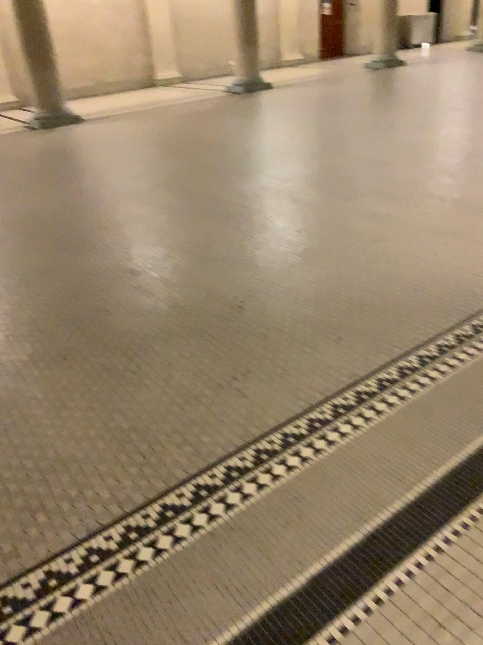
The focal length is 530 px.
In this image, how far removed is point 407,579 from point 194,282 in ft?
6.76

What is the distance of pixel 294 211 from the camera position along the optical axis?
411 cm

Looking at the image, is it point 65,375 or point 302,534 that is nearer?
point 302,534

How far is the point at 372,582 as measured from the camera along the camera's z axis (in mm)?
1395

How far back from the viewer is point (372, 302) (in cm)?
273

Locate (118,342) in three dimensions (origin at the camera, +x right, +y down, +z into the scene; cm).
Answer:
(-59, 13, 260)

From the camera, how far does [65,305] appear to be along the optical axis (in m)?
3.00

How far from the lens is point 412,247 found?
334 cm

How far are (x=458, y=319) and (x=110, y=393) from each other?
1.62m

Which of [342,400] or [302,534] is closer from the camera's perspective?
[302,534]

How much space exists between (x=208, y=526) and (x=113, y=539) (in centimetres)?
28

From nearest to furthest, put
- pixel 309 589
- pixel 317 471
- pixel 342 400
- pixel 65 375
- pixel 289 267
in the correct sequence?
pixel 309 589, pixel 317 471, pixel 342 400, pixel 65 375, pixel 289 267

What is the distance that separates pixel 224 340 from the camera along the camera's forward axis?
2531mm

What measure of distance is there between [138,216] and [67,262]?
886 mm

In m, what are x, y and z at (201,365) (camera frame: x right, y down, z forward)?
(-0.17, 0.22, 2.37)

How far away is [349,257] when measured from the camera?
10.8 ft

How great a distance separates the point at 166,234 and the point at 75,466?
7.48 ft

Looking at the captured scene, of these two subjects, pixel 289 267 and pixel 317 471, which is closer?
pixel 317 471

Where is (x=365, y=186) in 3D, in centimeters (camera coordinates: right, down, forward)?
(106, -110, 455)

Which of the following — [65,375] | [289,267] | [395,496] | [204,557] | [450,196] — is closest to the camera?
[204,557]

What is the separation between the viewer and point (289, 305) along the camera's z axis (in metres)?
2.78

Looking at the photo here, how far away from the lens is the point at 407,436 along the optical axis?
6.13ft

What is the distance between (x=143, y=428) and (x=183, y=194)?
305 centimetres
